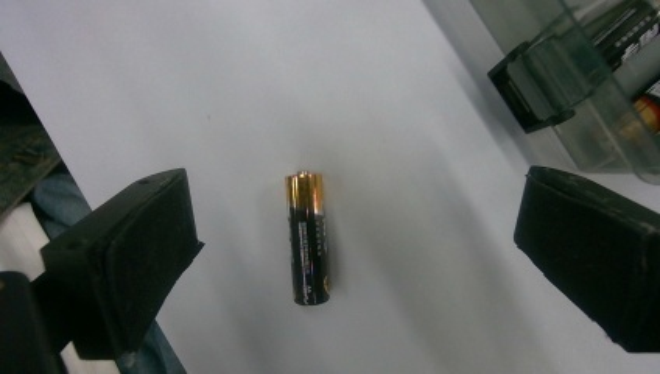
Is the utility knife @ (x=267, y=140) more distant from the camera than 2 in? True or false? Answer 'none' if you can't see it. none
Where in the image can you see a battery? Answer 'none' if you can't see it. (x=310, y=237)
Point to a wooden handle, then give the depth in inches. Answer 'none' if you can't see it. none
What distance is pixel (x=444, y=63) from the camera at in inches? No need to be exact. That's 5 in.
